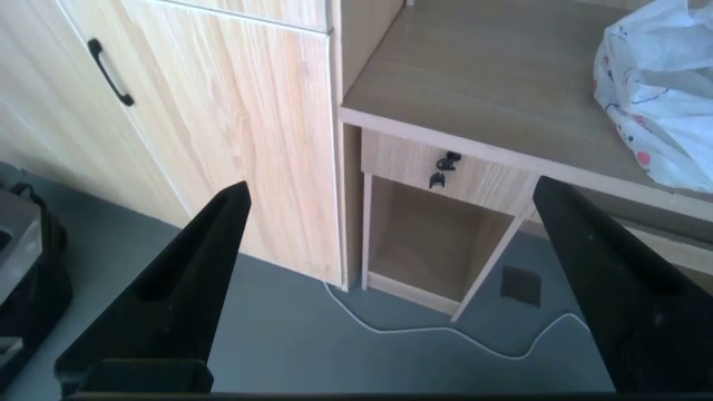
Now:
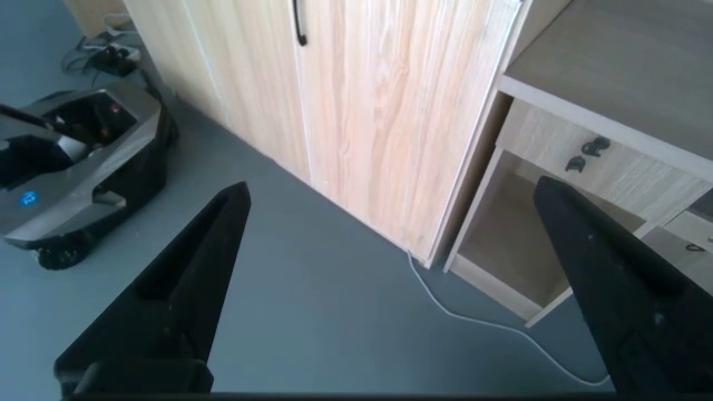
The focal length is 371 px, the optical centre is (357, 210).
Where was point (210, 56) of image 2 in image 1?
[36, 126]
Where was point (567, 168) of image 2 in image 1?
[431, 184]
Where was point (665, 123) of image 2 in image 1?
[502, 127]
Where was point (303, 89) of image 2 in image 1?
[152, 148]
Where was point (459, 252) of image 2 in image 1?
[370, 270]
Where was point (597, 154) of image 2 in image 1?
[452, 167]
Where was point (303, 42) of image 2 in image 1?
[129, 102]
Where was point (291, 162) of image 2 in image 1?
[173, 218]
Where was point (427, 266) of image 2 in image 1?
[345, 290]
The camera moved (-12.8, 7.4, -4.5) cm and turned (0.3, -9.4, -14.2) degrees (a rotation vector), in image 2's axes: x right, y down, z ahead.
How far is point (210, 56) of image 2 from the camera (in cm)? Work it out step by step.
Match in image 1: (36, 126)
Lens distortion: small
Without the rotation = (36, 126) rotated by (-0.3, 9.4, 14.2) degrees = (155, 76)
Shift in x = 155 - 210 = -55 px
Pixels from centre = 155 - 357 = -202 px
Depth = (focal length · move right - pixels from centre · move ahead) / shift = (371 · (-12.8) - (-202) · (-4.5)) / (-55) = (-4748.8 - 909) / (-55) = -5657.8 / (-55) = 102.9 cm
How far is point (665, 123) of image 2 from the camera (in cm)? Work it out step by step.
Match in image 1: (502, 127)
Lens distortion: small
Without the rotation = (502, 127) rotated by (-0.3, 9.4, 14.2) degrees = (595, 171)
Shift in x = 595 - 665 = -70 px
Pixels from centre = 595 - 357 = 238 px
Depth = (focal length · move right - pixels from centre · move ahead) / shift = (371 · (-12.8) - 238 · (-4.5)) / (-70) = (-4748.8 - (-1071)) / (-70) = -3677.8 / (-70) = 52.5 cm
